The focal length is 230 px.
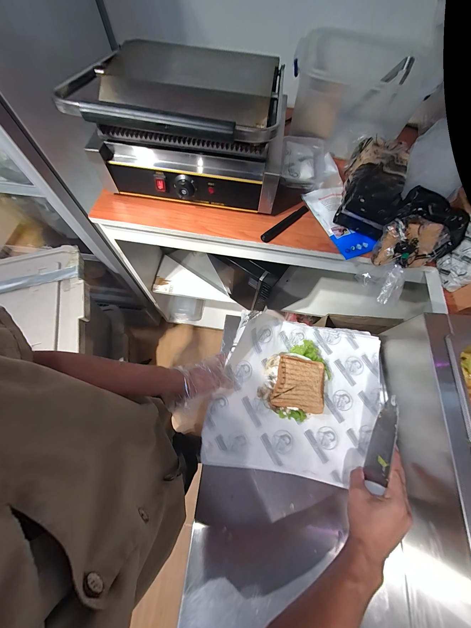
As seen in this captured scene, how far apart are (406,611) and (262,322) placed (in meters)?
0.54

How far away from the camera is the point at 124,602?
0.608 feet

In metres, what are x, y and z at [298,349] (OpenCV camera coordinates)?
(0.140, 0.080, 0.508)

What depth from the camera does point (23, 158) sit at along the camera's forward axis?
51.8cm

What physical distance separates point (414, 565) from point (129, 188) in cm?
97.6

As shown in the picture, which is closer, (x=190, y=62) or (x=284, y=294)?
(x=190, y=62)

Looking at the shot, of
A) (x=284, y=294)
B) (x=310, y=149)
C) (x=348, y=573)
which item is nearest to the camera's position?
(x=348, y=573)

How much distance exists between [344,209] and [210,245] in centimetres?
34.2

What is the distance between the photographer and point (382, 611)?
1.262ft

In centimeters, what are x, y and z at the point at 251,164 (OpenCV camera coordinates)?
(3.5, -33.0, 50.4)

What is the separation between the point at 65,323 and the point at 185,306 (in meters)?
0.66

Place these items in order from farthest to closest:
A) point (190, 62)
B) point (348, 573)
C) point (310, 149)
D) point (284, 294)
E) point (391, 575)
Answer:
point (284, 294) > point (310, 149) > point (190, 62) > point (391, 575) > point (348, 573)

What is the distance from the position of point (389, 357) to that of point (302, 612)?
45.7 centimetres

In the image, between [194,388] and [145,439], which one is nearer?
[145,439]

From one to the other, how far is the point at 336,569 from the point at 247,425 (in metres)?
0.22

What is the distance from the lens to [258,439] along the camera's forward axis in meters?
0.45

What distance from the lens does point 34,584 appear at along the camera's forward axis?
14.5cm

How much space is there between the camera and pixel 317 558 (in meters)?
0.39

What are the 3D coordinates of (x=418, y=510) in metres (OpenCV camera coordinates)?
(0.333, 0.357, 0.414)

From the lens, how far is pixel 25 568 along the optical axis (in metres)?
0.14

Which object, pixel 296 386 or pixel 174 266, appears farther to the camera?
pixel 174 266

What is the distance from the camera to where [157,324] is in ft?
4.46

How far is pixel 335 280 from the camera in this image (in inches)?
41.84
